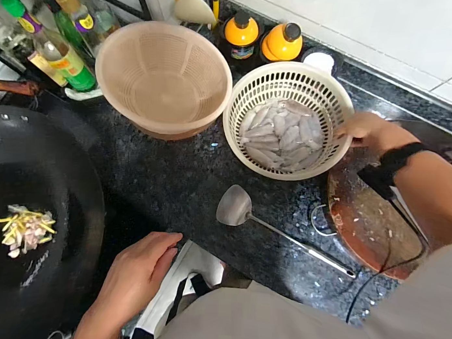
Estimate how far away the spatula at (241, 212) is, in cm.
53.7
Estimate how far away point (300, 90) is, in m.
0.50
